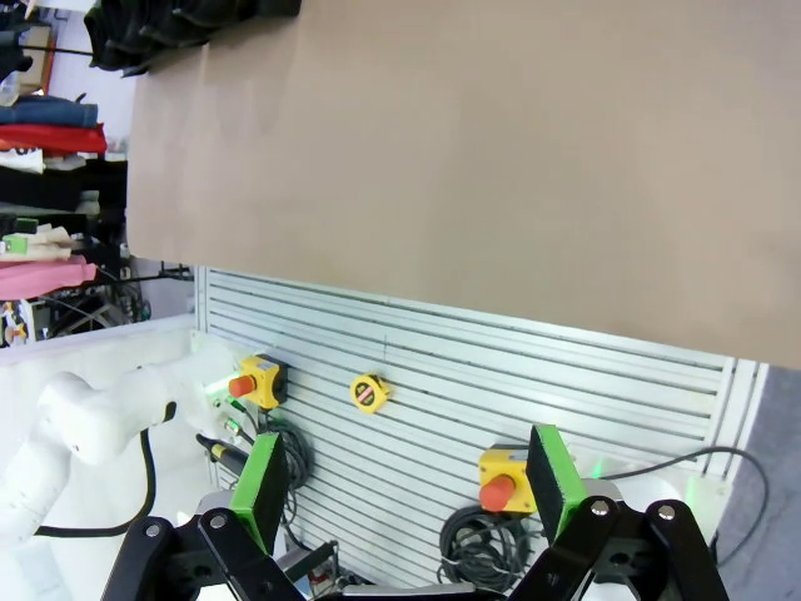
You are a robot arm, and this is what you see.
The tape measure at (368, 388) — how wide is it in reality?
5.9 cm

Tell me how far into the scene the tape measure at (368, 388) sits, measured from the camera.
70.7 cm

